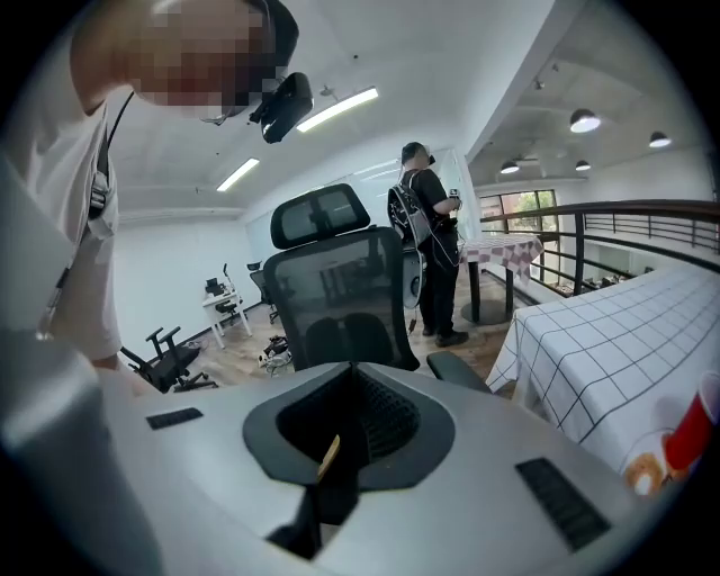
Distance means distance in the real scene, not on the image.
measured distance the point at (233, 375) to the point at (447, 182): 4.3 m
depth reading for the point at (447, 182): 2.6 m
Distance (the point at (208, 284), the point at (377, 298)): 4.3 m
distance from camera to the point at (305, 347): 0.6 m
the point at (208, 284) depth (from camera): 3.1 m
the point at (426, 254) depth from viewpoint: 1.1 m
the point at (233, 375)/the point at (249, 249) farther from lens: the point at (249, 249)
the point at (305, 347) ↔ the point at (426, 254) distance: 1.0 m
